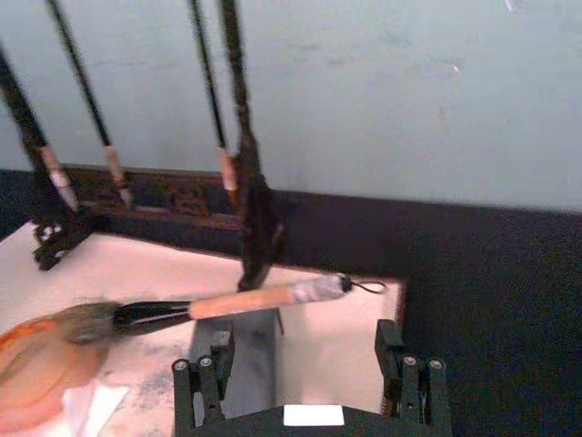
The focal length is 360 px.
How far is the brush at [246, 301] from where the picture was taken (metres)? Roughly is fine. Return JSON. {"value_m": 0.23}
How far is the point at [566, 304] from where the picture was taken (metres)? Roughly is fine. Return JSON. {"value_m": 0.29}
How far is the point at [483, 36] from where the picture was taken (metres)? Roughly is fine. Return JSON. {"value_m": 0.34}
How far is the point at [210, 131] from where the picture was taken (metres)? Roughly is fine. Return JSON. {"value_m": 0.50}
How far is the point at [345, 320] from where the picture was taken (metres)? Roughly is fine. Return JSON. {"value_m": 0.30}
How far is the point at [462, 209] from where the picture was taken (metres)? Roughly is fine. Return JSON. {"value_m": 0.41}
